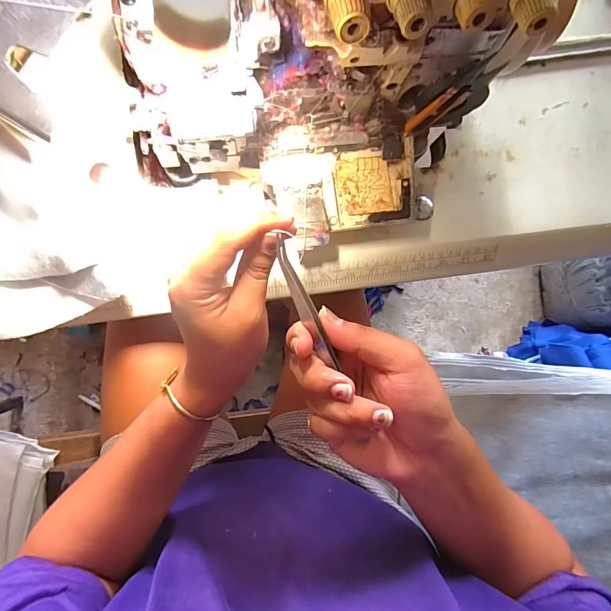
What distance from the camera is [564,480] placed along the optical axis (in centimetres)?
48.1

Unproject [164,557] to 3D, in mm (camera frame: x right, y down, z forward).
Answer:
(-106, 190, 285)

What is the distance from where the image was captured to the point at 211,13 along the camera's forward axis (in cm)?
12.6

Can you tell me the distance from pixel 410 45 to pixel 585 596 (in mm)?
416

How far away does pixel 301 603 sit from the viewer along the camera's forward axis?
0.849 ft

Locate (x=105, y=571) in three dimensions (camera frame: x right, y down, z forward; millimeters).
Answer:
(-154, 205, 290)

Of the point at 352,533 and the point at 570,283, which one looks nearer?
the point at 352,533

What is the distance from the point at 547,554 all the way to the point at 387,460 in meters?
0.187

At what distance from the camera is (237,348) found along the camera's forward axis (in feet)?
0.804

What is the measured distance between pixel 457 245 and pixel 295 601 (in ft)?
1.109

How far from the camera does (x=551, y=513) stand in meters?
0.477

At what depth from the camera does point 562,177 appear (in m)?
0.402

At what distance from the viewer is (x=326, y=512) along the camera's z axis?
1.143 ft

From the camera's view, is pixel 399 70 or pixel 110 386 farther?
pixel 110 386

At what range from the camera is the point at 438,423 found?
9.06 inches

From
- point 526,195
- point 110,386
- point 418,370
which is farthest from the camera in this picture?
point 110,386

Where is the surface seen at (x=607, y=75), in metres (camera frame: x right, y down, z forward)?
(0.326, -0.249, 0.408)

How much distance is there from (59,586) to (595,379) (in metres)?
0.642

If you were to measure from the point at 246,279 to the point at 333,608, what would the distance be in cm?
22.7

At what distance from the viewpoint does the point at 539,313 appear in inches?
46.65

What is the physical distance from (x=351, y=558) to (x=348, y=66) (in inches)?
14.49

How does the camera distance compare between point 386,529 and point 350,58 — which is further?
point 386,529

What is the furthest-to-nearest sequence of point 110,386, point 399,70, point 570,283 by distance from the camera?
point 570,283
point 110,386
point 399,70
